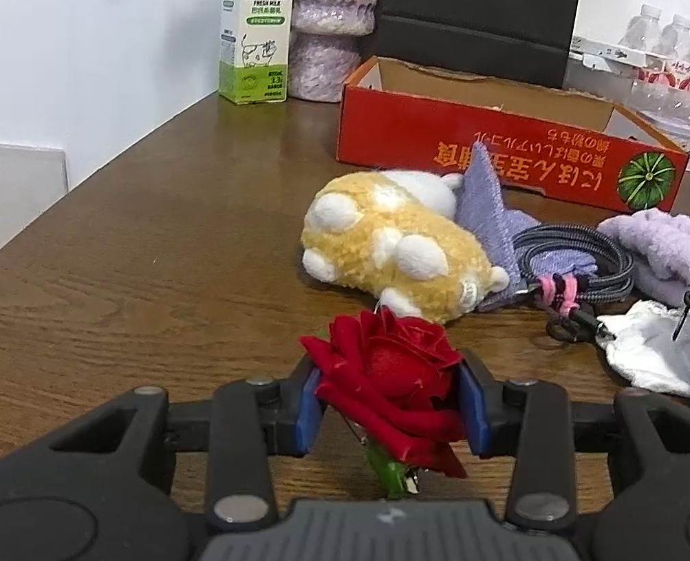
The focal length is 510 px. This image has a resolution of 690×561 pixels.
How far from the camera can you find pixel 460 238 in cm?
23.6

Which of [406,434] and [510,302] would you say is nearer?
[406,434]

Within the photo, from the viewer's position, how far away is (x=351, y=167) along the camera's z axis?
447mm

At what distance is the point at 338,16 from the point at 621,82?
0.40 meters

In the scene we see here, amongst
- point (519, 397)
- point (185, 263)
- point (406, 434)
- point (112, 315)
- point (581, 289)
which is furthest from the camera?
point (185, 263)

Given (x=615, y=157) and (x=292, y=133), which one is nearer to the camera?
(x=615, y=157)

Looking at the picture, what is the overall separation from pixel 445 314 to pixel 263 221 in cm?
15.6

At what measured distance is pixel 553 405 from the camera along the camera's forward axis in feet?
0.30

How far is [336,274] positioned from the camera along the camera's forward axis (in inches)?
10.32

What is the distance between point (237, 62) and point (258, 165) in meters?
0.23

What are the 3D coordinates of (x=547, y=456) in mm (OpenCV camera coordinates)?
(31, 29, 74)

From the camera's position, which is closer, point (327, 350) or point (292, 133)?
point (327, 350)

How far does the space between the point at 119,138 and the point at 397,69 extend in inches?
20.52

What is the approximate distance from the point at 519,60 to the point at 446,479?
0.57 metres

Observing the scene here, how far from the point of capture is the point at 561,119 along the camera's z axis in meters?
0.59

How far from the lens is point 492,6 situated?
56.2 centimetres

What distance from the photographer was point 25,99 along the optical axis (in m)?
0.80

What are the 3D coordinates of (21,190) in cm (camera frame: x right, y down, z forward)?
(-66.7, -16.5, 88.9)

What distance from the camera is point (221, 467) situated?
74 millimetres

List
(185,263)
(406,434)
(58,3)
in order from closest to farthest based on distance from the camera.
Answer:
(406,434)
(185,263)
(58,3)

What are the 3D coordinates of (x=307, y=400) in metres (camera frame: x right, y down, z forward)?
(-0.009, 0.028, 0.119)

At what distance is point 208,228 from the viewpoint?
12.89 inches

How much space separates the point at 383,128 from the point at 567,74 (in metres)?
0.36
